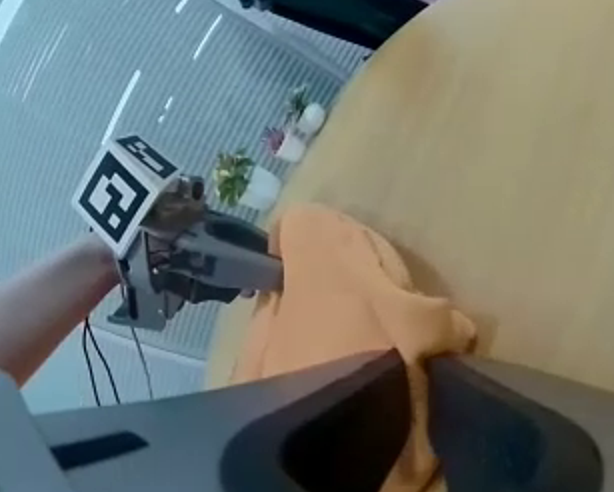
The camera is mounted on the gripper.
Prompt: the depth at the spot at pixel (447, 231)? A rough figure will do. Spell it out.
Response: One hundred thirty-eight millimetres

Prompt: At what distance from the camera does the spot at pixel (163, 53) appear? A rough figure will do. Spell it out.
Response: Eight hundred twenty-two millimetres

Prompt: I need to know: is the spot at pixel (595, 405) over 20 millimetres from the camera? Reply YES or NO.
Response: YES

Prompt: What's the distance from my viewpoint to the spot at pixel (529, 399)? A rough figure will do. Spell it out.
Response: Sixty-one millimetres

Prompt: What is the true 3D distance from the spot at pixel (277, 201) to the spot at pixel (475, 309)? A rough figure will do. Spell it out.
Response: Five hundred seventy-three millimetres

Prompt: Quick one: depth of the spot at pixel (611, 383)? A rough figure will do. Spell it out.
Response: Fifty-three millimetres

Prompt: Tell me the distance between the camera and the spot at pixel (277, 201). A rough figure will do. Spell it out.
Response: Six hundred fifty-four millimetres

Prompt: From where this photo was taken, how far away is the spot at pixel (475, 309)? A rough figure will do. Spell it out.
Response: One hundred nine millimetres

